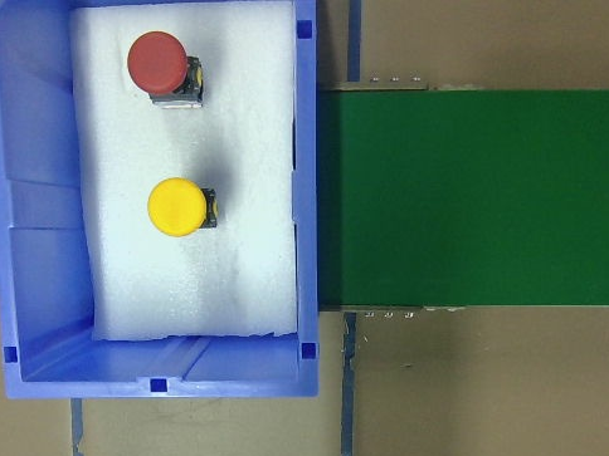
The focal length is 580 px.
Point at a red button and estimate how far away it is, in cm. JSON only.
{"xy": [156, 57], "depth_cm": 36.7}
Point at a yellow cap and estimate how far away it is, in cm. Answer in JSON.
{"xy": [176, 204], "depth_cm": 37.9}
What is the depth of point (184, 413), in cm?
51.6
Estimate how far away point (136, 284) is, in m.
0.467
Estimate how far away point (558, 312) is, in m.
0.486
